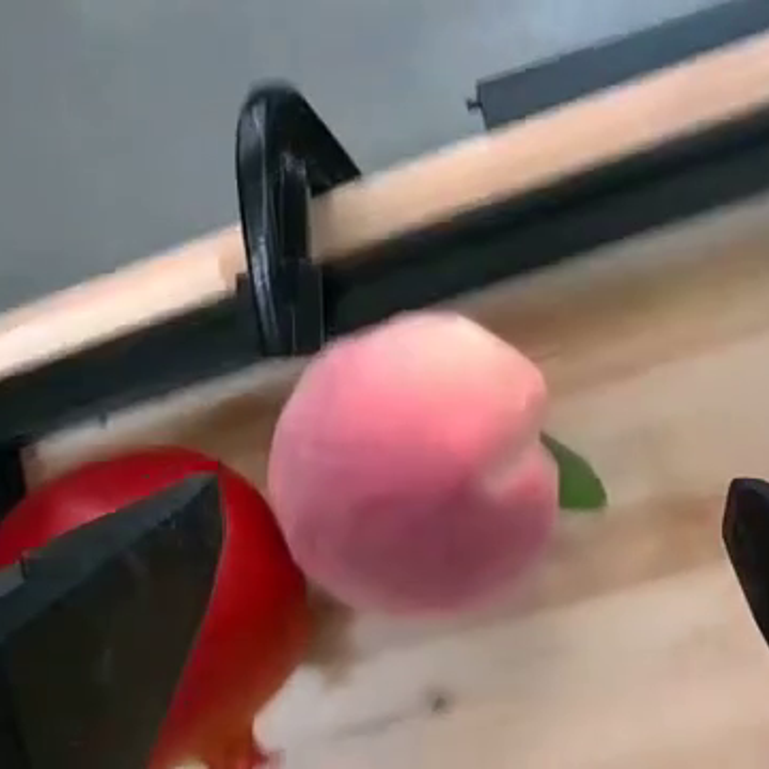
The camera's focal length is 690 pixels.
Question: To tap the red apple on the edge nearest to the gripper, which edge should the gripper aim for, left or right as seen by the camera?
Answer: right

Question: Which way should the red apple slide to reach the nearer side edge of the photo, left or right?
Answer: left

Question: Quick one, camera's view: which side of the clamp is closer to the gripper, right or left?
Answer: right

